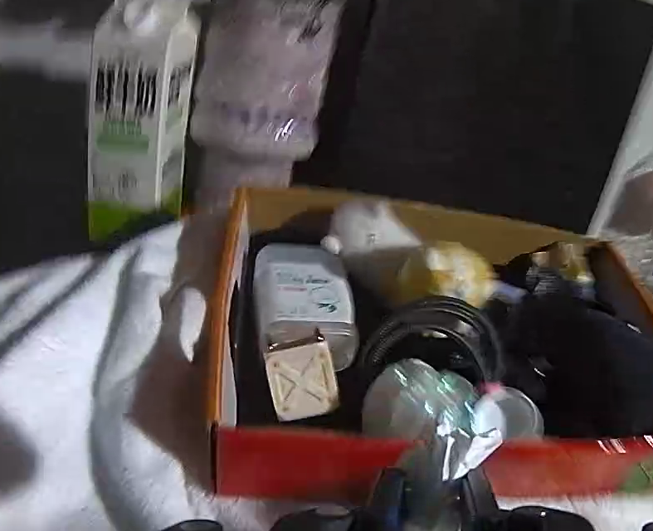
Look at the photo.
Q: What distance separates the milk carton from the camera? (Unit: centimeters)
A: 47.8 cm
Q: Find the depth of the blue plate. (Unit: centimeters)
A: Not in frame
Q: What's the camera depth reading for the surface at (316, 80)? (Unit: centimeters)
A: 52.6 cm
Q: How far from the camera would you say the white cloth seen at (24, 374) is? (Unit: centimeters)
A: 32.3 cm
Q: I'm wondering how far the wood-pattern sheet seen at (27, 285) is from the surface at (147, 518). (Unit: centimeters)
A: Not in view
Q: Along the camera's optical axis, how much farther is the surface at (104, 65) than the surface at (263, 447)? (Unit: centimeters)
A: 17.2 cm
